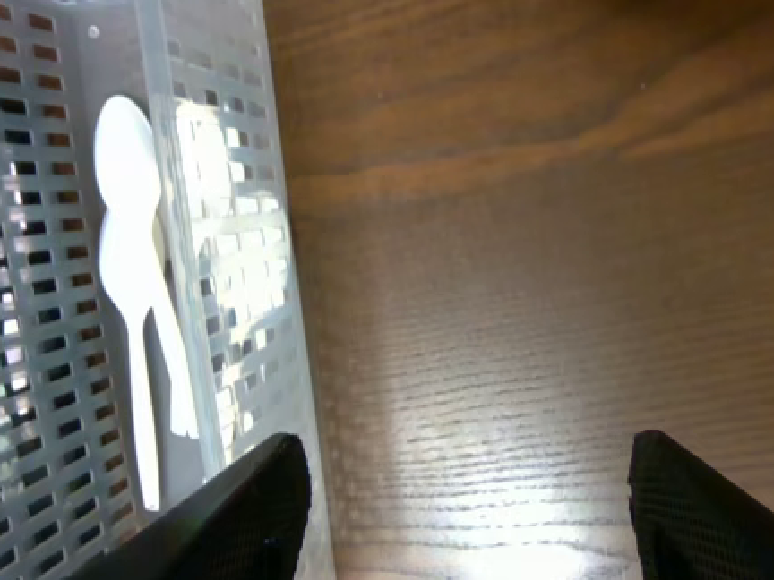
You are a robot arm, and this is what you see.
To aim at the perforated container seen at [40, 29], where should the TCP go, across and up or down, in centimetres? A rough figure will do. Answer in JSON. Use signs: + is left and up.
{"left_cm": 20, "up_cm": 6}
